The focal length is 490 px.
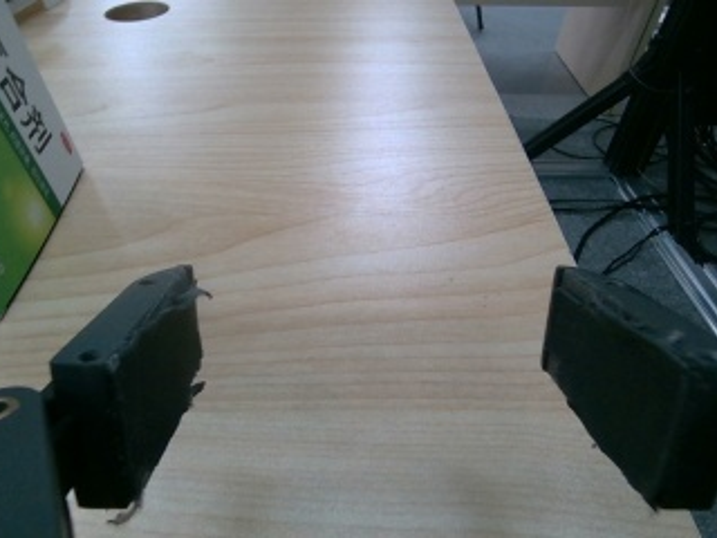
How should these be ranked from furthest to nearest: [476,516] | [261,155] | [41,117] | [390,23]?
[390,23], [261,155], [41,117], [476,516]

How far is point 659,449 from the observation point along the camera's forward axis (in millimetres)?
68

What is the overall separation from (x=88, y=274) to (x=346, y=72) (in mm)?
191

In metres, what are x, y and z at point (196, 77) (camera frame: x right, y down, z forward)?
(-0.097, -0.114, 0.284)

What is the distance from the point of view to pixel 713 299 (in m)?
1.14

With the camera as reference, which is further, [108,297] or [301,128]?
[301,128]

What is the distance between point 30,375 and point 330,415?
0.09 meters

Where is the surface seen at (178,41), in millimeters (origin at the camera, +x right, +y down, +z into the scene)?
(-123, -155, 325)

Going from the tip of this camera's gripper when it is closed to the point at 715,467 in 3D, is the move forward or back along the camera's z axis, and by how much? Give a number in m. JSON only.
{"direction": "back", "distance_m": 0.046}

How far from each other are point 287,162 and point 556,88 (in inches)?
70.03

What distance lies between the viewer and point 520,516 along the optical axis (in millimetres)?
114

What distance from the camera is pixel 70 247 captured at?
0.18m

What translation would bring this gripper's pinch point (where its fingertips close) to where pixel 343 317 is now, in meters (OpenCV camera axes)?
(-0.008, 0.009, 0.042)

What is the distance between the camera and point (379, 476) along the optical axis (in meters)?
0.12

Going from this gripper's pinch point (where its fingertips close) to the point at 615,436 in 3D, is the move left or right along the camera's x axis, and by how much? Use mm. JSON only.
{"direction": "right", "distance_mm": 37}

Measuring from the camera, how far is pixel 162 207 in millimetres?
194

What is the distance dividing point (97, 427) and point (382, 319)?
0.332ft

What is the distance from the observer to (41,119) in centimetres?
18.0

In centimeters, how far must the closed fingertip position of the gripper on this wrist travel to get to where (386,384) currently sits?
3.6

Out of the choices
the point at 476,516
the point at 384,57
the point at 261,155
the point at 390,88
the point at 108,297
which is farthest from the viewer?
the point at 384,57

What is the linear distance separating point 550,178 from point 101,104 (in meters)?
1.42

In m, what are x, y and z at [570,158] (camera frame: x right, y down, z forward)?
(0.661, -0.348, 1.558)

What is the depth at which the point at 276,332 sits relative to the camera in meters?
0.15

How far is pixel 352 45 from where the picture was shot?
0.32m

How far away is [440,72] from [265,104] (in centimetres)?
10.6

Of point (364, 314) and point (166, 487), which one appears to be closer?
point (166, 487)
